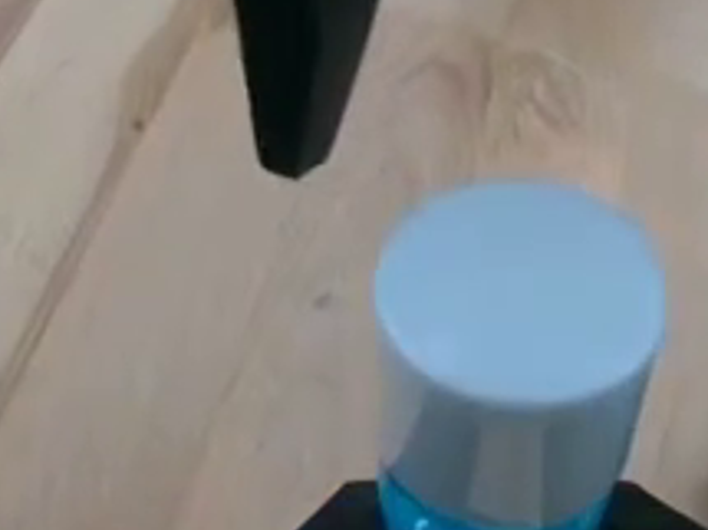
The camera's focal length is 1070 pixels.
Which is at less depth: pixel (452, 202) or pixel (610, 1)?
pixel (452, 202)
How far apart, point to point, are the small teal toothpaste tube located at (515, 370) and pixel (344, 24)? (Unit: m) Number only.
0.039
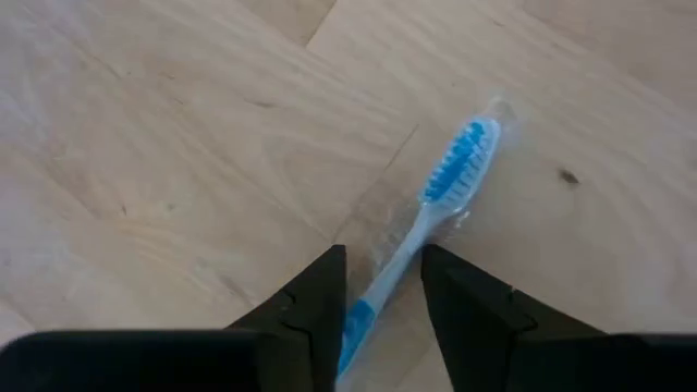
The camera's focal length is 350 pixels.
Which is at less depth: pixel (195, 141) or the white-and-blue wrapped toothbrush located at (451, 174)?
white-and-blue wrapped toothbrush located at (451, 174)
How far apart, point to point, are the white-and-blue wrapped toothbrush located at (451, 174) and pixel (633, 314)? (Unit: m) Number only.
0.065
